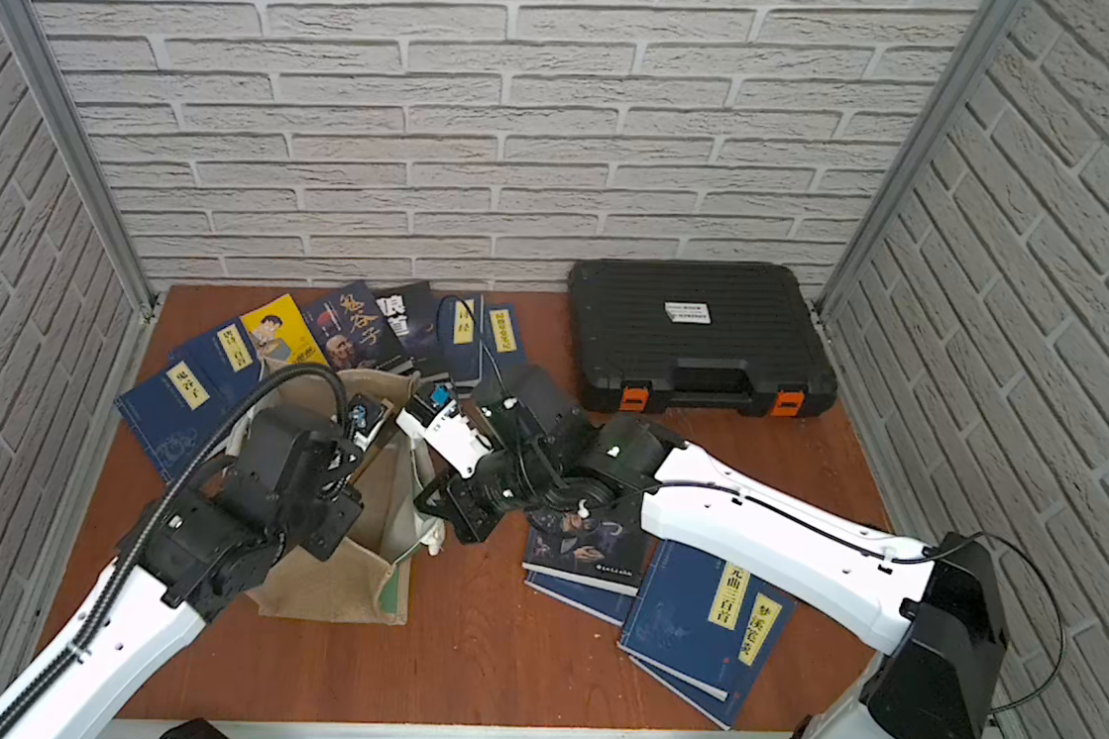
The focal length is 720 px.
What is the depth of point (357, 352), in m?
1.127
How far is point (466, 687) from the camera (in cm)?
84.1
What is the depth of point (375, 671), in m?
0.852
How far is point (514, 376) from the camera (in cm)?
58.9
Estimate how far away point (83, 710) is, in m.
0.422
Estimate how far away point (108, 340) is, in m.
1.161
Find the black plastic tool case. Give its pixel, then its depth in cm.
(681, 334), 110.1 cm
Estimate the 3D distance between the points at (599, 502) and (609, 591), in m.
0.410
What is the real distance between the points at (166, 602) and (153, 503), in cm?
8.2
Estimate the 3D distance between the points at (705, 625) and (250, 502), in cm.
60.0
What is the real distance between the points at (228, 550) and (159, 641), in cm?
6.8
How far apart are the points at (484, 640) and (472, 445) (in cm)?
32.7
